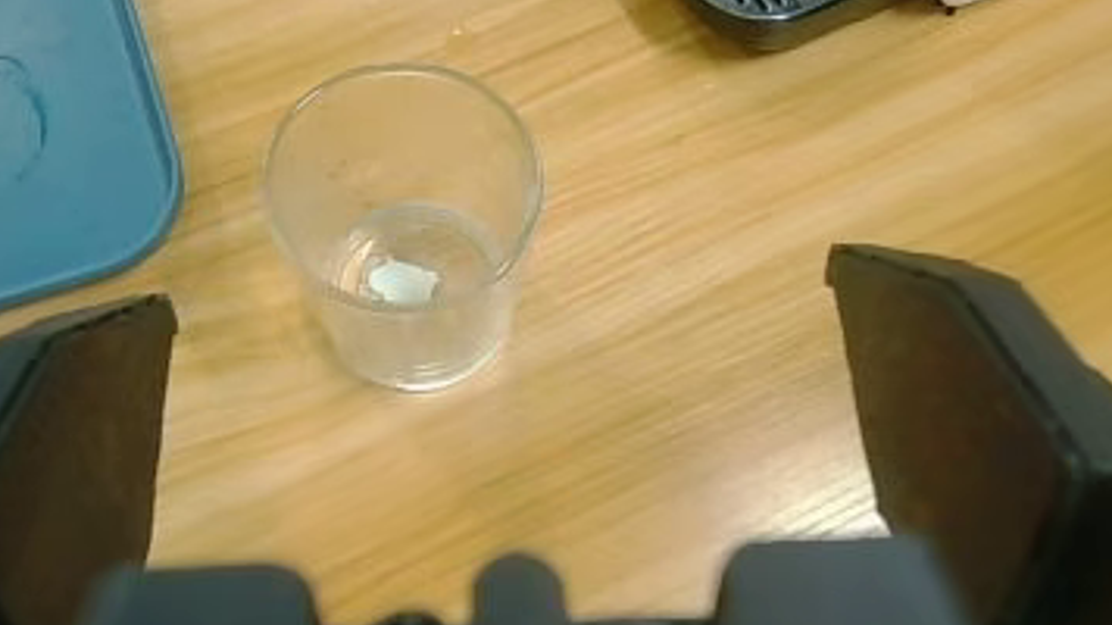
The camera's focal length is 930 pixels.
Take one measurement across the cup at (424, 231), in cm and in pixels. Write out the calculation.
Physical size ≈ 9.4 cm
Edges: (345, 71), (487, 356)
Size in pixels = √((487 - 345)² + (356 - 71)²) = 318 px
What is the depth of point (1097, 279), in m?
0.328
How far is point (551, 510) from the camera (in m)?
0.296
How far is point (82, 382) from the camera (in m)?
0.100
